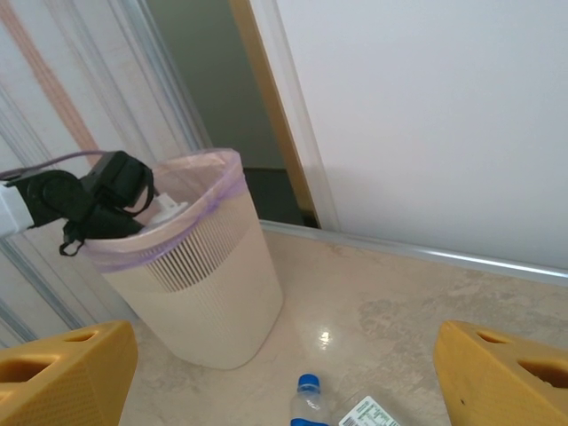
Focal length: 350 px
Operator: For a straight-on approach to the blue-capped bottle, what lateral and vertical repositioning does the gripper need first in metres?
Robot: 0.031 right / 0.354 down
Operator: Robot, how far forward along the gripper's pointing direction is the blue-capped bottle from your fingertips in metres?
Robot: 0.219
